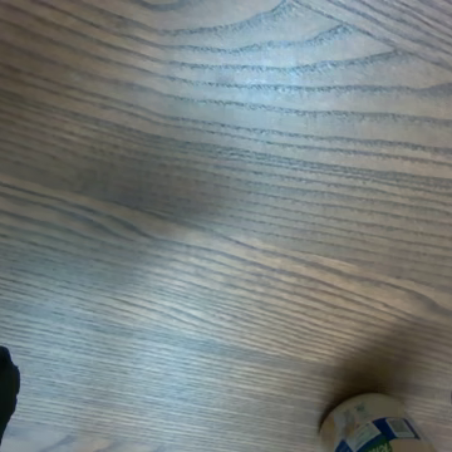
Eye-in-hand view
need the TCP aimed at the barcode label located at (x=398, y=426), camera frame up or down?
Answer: down
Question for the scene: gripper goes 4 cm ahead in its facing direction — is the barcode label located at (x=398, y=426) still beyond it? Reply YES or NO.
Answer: YES
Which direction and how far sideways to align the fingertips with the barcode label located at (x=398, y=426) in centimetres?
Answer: right by 11.7 cm
